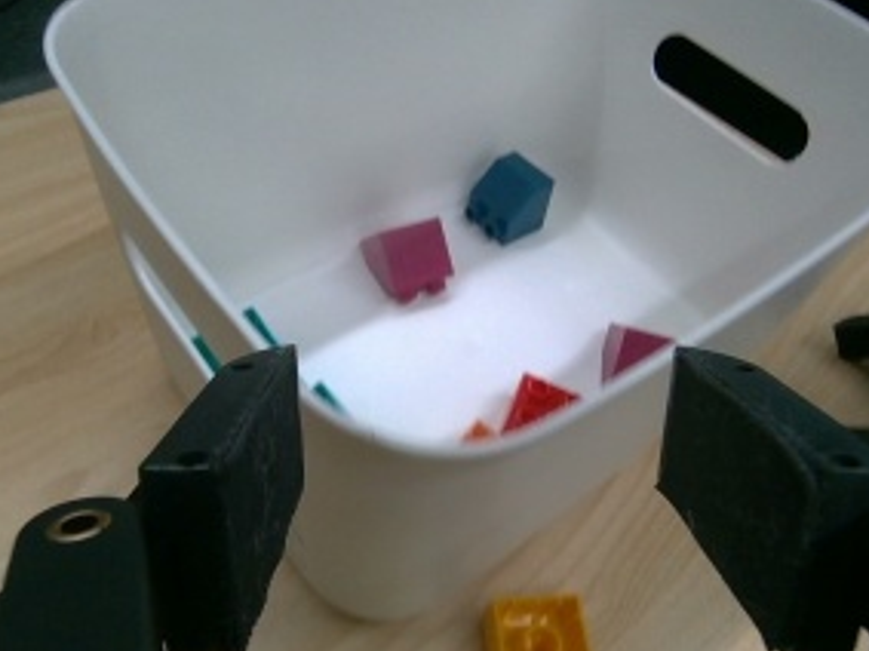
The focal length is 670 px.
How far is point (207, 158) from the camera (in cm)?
24.9
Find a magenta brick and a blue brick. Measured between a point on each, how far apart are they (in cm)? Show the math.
Magenta brick: at (409, 259), depth ≈ 30.9 cm
Blue brick: at (511, 198), depth ≈ 34.2 cm
Difference across the image ≈ 6.3 cm
Depth difference = 34.2 − 30.9 = 3.3 cm
Total distance = √(difference across the image² + depth difference²) = √(6.3² + 3.3²) = 7.1 cm
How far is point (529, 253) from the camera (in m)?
0.354
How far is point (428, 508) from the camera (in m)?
0.142
